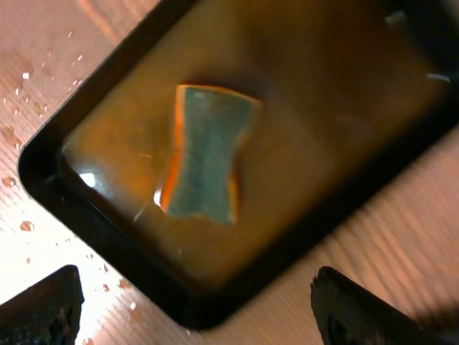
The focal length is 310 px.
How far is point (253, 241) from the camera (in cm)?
25.5
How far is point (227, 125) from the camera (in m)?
0.203
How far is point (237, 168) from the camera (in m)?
0.239
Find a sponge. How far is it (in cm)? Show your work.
Location: (215, 114)
Edges: (199, 215), (220, 87)
Apparent size = sqrt((220 - 199)^2 + (215 - 87)^2) = 130 px
True size: about 8.9 cm
Distance = focal length * true size / apparent size = 310 * 8.9 / 130 = 21.2 cm
